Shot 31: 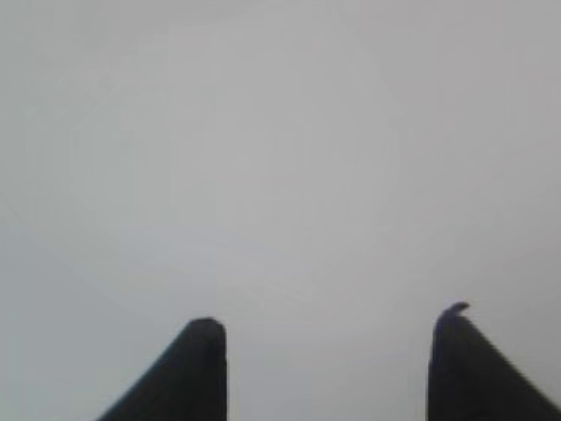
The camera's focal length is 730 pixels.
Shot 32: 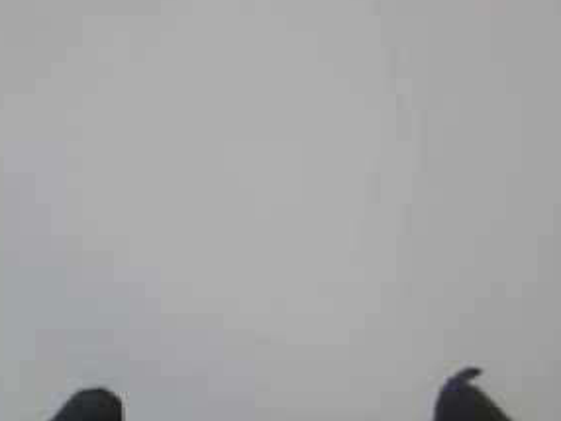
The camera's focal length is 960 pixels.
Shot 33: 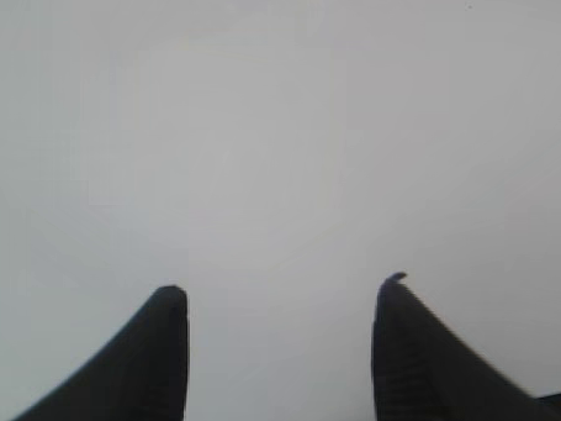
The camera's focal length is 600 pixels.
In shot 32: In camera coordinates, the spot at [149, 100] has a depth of 15.3 inches.
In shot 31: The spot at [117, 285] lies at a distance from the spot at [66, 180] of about 2.5 inches.
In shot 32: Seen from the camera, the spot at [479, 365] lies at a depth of 13.7 inches.
